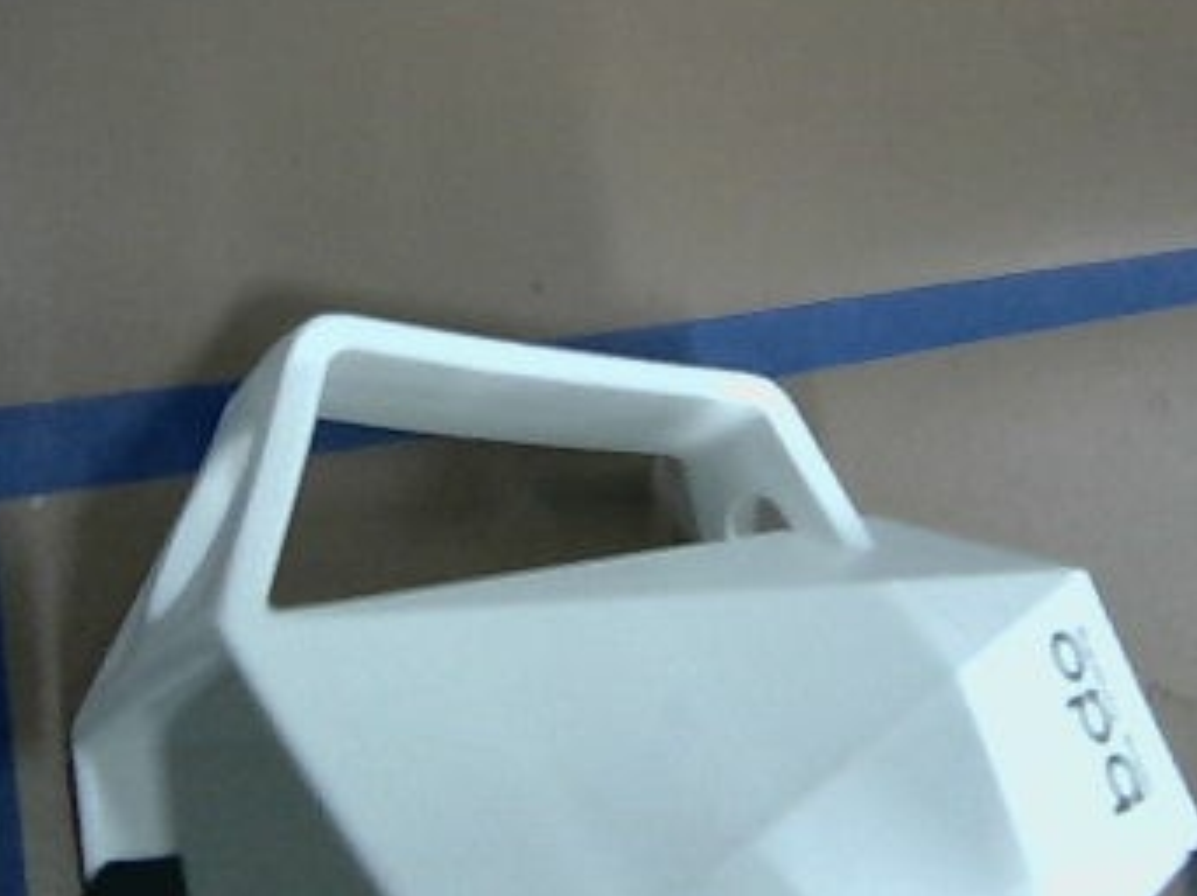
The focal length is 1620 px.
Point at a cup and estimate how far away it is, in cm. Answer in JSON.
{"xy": [624, 813], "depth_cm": 13.8}
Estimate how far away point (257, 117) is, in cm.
18.7
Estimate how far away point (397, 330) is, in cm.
17.9
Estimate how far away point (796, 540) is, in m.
0.195
